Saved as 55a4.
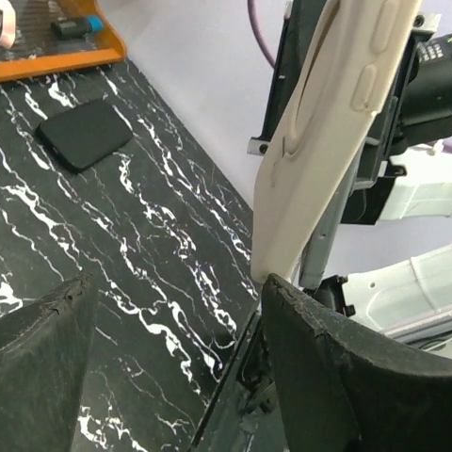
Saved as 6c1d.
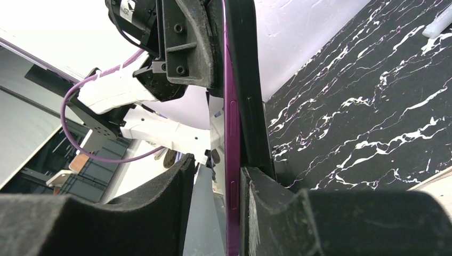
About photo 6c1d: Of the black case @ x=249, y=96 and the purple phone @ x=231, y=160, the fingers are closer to the purple phone.
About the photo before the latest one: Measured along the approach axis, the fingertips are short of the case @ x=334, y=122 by 0.4 inches.
